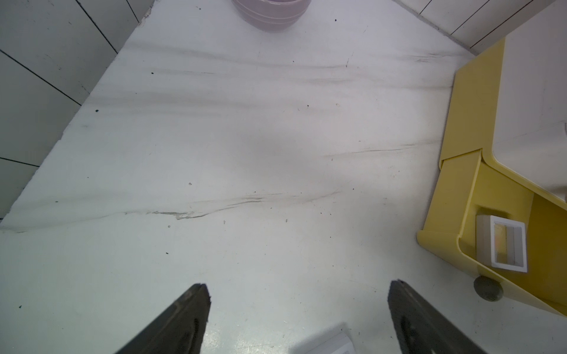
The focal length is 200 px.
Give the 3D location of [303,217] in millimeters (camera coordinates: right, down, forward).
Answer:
(14, 46, 246)

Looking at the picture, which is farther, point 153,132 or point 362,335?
point 362,335

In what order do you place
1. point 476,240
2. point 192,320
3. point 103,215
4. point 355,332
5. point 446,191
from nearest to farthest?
point 192,320 < point 103,215 < point 355,332 < point 446,191 < point 476,240

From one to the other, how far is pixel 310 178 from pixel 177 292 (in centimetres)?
18.6

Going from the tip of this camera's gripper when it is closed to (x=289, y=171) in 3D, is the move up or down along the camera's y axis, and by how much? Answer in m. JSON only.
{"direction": "up", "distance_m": 0.058}

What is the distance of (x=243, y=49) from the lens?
25.9 cm

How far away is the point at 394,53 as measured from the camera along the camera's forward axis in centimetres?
32.6

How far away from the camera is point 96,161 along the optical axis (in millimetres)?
201

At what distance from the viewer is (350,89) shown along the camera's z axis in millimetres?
293

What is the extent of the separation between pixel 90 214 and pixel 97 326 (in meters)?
0.098

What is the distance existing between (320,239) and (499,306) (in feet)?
1.030

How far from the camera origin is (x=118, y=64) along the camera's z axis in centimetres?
21.9

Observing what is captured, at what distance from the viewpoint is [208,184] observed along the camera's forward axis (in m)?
0.224

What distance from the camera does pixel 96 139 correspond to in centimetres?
20.4

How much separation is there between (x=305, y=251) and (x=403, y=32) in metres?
0.375

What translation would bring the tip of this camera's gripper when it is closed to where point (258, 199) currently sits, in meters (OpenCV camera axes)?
(-0.040, -0.027, 0.141)

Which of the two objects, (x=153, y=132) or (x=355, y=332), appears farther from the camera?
(x=355, y=332)

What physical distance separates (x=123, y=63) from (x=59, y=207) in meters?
0.153

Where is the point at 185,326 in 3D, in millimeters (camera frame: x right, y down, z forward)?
(-42, 54, 77)

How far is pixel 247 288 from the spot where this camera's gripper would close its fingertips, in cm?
14.8

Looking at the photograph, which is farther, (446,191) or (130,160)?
(446,191)

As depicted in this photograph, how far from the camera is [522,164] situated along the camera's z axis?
227mm

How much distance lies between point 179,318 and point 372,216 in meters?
0.249

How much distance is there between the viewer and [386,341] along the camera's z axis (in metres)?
0.251

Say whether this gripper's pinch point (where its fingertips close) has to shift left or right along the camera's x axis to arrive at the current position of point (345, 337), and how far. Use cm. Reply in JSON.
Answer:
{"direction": "right", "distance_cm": 6.2}

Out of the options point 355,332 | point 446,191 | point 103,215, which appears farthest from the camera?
point 446,191

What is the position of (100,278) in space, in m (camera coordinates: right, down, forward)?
(-0.183, 0.090, 0.189)
